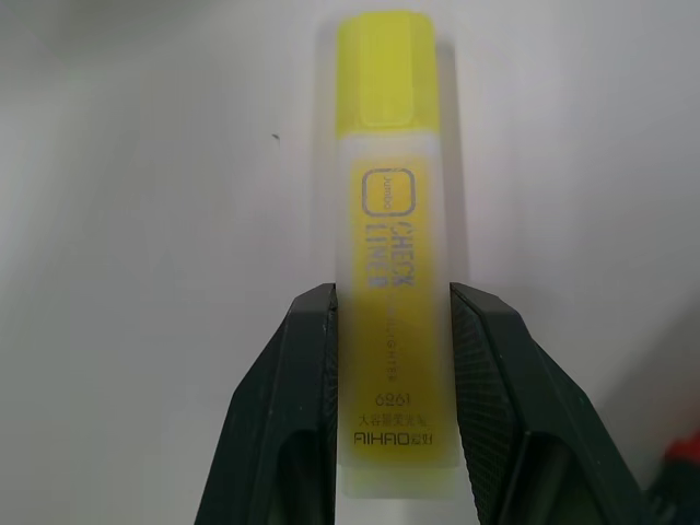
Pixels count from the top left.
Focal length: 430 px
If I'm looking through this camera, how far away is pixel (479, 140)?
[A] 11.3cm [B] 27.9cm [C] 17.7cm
A
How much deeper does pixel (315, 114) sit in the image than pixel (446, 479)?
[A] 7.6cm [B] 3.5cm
B
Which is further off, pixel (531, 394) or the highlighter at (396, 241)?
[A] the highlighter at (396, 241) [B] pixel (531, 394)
A
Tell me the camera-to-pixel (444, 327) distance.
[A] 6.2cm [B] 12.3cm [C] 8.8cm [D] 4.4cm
C
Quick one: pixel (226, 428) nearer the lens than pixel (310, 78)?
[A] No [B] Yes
B
